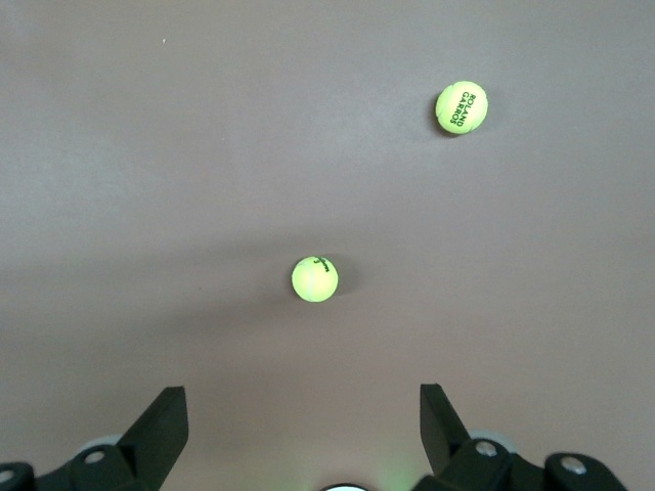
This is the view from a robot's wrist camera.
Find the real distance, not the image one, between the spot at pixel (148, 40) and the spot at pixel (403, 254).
49.0 centimeters
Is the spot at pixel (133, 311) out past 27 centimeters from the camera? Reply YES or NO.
YES
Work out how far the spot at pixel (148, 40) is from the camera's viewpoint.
56.5 centimeters
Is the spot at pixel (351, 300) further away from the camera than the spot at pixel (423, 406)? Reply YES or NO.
YES
